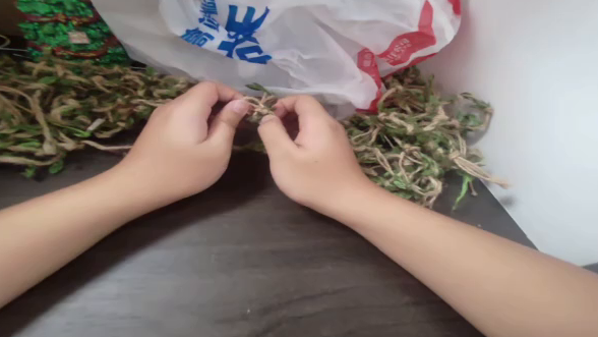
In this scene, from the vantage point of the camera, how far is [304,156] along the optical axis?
22.9 cm

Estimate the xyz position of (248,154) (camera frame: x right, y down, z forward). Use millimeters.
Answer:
(-44, -17, 286)

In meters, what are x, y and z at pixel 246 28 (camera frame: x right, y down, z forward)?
(-0.041, -0.143, 0.240)

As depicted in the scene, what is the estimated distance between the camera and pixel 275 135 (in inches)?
9.38

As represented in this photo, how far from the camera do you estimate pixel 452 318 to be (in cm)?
22.8

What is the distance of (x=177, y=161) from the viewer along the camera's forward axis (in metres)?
0.224

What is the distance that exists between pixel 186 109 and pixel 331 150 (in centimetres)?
10.7

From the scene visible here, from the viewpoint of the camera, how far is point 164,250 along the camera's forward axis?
24.7cm

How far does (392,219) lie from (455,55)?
0.813ft

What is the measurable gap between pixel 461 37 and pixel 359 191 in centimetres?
24.7

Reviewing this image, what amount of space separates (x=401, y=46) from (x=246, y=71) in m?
0.149

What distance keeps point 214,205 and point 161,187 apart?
58mm

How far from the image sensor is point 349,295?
0.762 ft

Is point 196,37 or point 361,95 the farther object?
point 361,95

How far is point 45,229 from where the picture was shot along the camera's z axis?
0.199m

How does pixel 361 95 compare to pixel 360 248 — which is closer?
pixel 360 248

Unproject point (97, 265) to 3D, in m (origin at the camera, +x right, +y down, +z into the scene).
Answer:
(-0.133, 0.084, 0.238)

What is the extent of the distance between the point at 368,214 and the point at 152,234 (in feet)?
0.525

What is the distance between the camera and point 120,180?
220 mm

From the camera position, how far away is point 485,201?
0.302m
